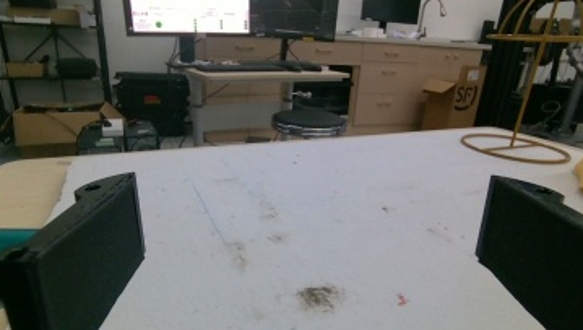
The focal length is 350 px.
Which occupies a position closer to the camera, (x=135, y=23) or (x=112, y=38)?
(x=135, y=23)

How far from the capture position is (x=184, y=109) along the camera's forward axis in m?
2.52

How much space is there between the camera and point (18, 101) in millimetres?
2578

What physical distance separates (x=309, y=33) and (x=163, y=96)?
1.13 meters

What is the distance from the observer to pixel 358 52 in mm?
2932

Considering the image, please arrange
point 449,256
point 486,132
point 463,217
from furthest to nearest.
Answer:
point 486,132, point 463,217, point 449,256

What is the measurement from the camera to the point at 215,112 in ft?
7.05

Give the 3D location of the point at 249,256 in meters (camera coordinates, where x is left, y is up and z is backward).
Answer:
(0.034, -0.073, -0.281)

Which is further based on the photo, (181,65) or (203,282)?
(181,65)

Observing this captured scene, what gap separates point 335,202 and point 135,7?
5.118 ft

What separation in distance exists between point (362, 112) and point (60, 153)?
2323mm

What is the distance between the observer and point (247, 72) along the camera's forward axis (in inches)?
67.18

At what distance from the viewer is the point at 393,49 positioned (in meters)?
3.02

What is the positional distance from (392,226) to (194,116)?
69.31 inches

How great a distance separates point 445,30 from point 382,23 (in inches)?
26.42

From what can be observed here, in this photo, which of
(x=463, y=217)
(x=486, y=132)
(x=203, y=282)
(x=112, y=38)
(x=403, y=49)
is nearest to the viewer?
(x=203, y=282)

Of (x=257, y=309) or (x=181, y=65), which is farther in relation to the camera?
(x=181, y=65)

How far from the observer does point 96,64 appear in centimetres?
267.4

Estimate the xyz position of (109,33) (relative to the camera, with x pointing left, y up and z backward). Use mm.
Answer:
(1417, 1024, -2676)

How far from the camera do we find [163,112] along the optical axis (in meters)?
2.50

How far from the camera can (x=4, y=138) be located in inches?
94.53

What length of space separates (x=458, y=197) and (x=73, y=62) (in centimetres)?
286.7

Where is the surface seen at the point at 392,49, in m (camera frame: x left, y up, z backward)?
(-0.843, 0.970, -3.017)
